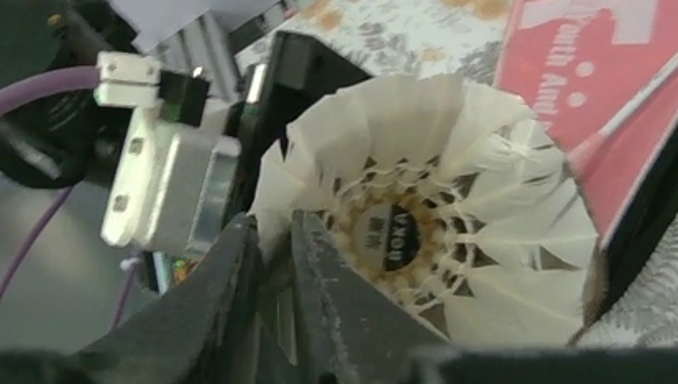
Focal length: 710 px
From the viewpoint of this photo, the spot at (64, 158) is 0.298 metres away.
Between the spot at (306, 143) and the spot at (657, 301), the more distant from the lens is the spot at (657, 301).
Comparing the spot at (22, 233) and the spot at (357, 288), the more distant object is the spot at (22, 233).
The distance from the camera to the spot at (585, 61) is 0.521 metres.
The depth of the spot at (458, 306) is 0.157 metres.
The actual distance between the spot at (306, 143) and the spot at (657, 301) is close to 0.354 metres.
